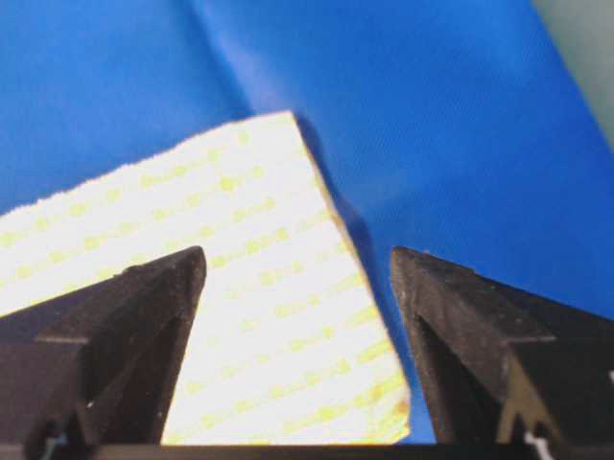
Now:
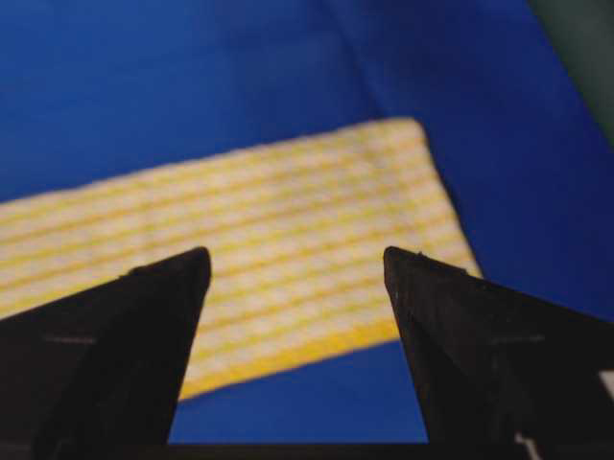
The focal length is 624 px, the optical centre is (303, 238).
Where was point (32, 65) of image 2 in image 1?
out of view
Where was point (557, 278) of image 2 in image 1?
hidden
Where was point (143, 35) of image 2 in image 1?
out of view
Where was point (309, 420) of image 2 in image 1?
out of view
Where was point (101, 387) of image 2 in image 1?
on the gripper
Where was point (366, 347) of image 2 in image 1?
out of view
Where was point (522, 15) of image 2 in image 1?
out of view
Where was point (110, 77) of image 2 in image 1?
out of view
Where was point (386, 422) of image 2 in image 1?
out of view
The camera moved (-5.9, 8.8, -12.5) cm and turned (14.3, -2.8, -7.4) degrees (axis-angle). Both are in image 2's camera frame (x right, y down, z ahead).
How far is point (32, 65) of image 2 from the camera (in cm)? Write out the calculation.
In image 1: out of view, so can't triangulate
Estimated depth ≈ 41.0 cm
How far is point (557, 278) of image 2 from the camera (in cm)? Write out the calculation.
In image 1: hidden, so can't triangulate
Estimated depth ≈ 34.3 cm
